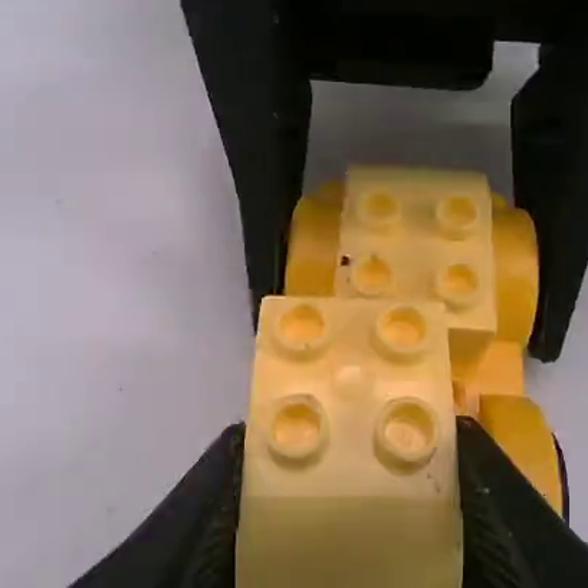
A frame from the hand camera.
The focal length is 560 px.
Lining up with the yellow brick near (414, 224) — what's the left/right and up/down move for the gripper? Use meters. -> Translate 0.013 metres right and 0.026 metres up.
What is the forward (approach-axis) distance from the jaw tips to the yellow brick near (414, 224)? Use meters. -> 0.037 metres or so.
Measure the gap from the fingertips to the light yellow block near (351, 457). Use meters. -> Looks like 0.013 metres.
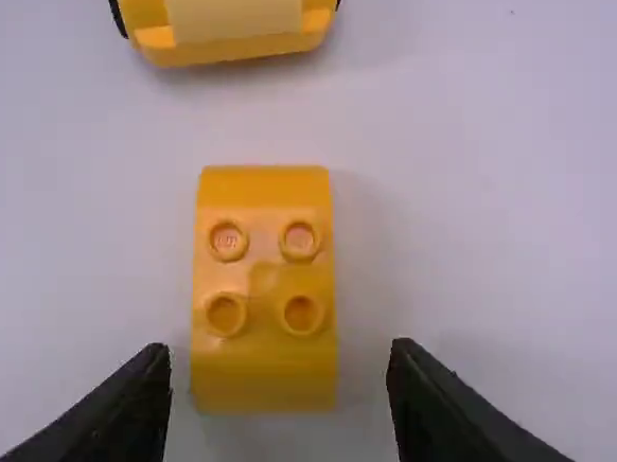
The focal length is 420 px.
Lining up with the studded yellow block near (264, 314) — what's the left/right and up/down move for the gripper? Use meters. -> Translate 0.004 metres left and 0.017 metres up.
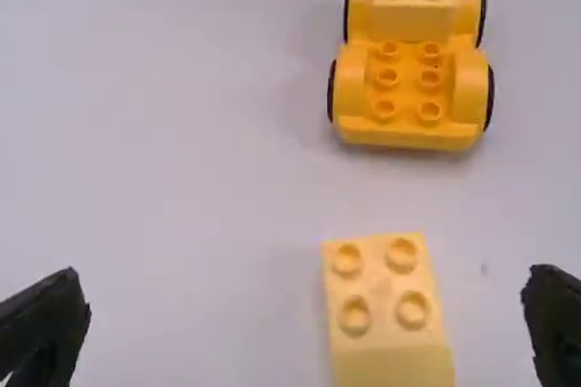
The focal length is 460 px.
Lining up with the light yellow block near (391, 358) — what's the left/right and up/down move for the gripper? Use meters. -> Translate 0.023 metres right and 0.038 metres down.
